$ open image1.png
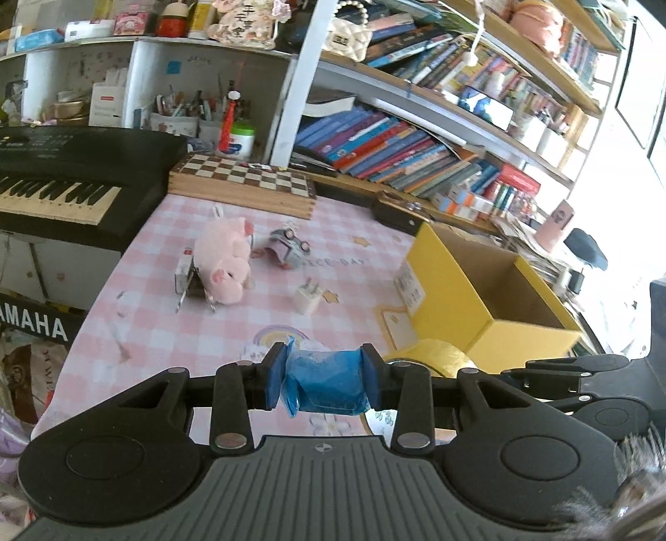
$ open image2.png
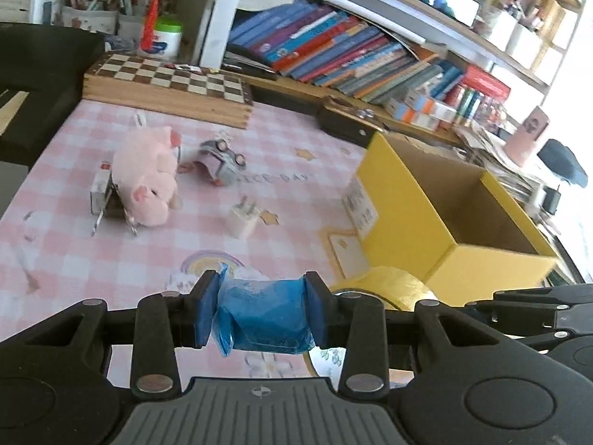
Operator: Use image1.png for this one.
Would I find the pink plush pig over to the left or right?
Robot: left
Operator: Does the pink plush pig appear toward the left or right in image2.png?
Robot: left
